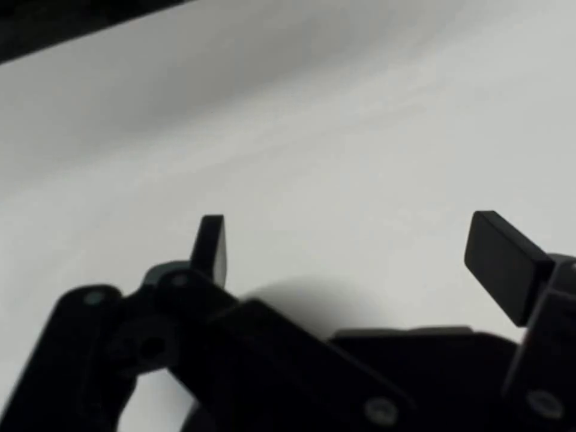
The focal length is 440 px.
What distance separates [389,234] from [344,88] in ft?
0.361

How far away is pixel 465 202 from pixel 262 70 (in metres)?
0.172

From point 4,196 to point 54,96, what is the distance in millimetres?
80

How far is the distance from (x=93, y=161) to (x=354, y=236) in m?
0.192

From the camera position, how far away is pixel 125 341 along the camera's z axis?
0.098 metres

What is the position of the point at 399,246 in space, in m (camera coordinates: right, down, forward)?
(0.083, 0.023, 0.329)

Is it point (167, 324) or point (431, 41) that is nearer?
point (167, 324)

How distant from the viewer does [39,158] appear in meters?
0.290

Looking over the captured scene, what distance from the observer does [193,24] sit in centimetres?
27.8

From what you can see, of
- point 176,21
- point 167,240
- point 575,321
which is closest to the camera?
point 575,321

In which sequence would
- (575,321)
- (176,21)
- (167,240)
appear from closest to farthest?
(575,321), (176,21), (167,240)

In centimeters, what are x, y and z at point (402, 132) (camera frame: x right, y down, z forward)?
(8.1, -5.9, 31.0)

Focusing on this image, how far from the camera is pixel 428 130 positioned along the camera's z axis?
0.309 metres

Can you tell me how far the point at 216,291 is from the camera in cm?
10.4

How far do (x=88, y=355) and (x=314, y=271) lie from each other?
257 millimetres

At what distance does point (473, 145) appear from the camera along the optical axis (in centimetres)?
31.1

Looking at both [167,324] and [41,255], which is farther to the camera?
[41,255]

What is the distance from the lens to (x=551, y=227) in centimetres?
32.3

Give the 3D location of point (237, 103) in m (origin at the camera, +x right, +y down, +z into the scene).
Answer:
(-0.035, -0.078, 0.304)

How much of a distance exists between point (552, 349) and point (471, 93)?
26.0cm

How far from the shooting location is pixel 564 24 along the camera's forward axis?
29.2 centimetres

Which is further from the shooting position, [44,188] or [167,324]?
[44,188]

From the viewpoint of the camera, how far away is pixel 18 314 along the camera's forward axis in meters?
0.332
